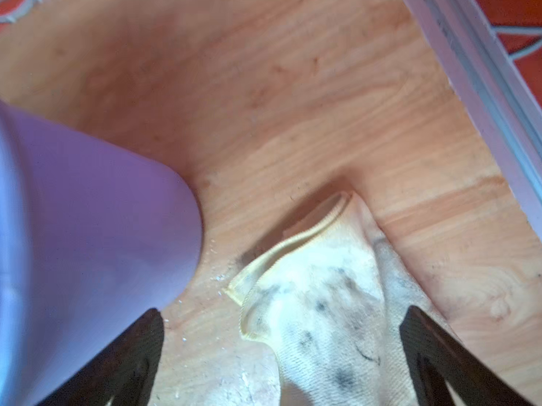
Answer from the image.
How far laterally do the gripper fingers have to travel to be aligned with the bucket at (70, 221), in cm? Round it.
10 cm to the left

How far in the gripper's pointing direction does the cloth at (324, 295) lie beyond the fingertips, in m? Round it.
around 0.09 m

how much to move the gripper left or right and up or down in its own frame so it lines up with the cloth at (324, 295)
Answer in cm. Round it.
3 cm to the right, then 9 cm down

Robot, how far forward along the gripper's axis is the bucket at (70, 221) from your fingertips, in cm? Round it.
around 3 cm

